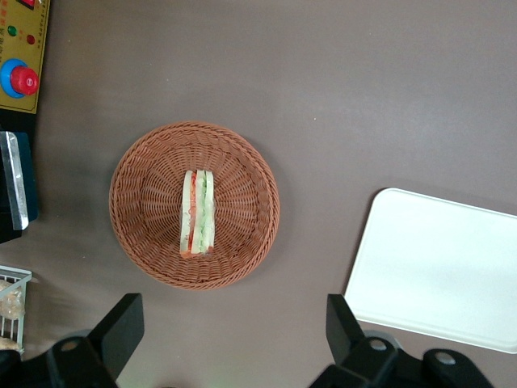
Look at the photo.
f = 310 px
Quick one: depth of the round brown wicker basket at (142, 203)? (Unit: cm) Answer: 58.1
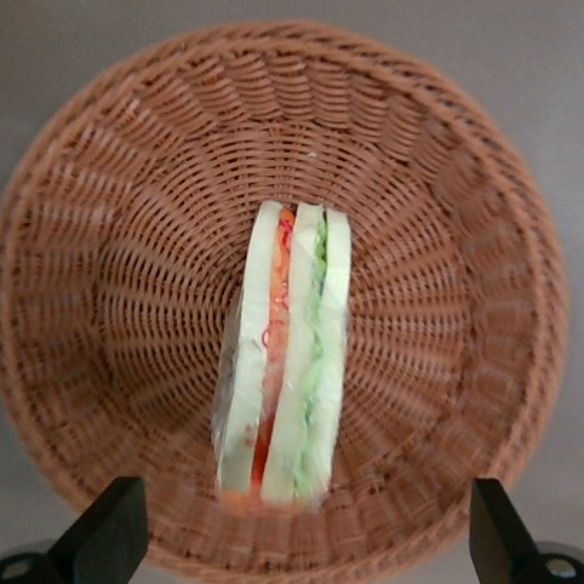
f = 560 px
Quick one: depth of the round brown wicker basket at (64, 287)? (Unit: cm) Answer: 30.5
